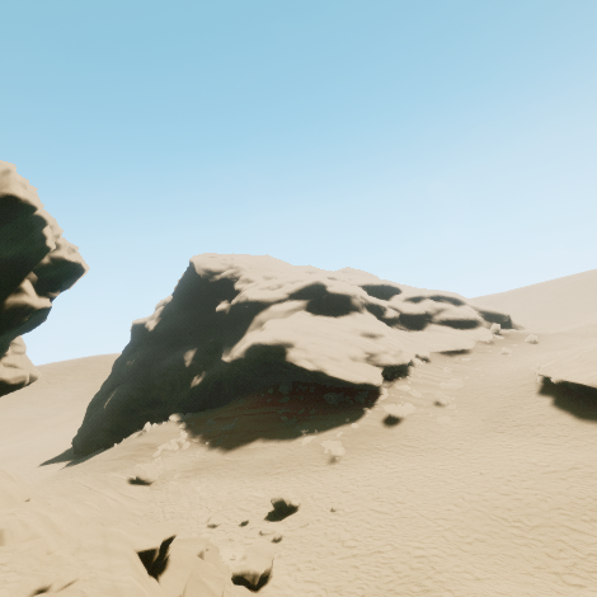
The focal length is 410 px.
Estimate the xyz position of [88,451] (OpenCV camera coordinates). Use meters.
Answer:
(-22.92, 16.61, 45.03)

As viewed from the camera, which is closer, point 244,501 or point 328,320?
point 244,501

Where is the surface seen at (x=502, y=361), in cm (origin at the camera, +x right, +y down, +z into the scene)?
(1891, 579, 3827)

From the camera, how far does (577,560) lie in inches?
566

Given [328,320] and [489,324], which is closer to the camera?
[328,320]

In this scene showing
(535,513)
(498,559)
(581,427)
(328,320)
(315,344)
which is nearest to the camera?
(498,559)

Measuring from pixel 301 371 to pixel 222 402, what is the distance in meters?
10.4

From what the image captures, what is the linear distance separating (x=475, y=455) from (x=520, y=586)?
9858mm

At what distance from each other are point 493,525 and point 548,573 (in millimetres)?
2655

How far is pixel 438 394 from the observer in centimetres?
3132

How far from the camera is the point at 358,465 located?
24.8 metres

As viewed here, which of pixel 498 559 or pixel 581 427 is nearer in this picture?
pixel 498 559

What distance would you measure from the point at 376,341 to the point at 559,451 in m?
17.5

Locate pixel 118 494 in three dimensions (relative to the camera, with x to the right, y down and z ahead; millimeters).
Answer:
(-11562, 12573, 26733)

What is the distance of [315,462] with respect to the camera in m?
26.2

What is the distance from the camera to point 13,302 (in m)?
12.2

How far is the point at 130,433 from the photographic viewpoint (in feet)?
145

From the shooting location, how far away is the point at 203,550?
11077 mm

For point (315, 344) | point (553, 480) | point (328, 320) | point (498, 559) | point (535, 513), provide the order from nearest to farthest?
point (498, 559), point (535, 513), point (553, 480), point (315, 344), point (328, 320)

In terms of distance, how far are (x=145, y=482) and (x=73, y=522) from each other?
21.7 meters

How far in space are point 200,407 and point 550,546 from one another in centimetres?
3404

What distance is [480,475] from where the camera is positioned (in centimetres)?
2054

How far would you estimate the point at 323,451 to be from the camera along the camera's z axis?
2720 centimetres
